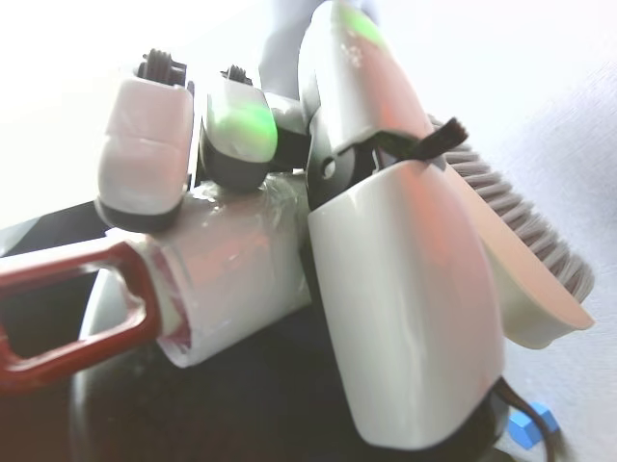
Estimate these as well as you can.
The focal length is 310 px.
measured depth of the spot at pixel (539, 169)	22.9 centimetres.
depth reading for the spot at pixel (594, 364)	22.8 centimetres.
camera range to the spot at pixel (564, 229)	22.3 centimetres.
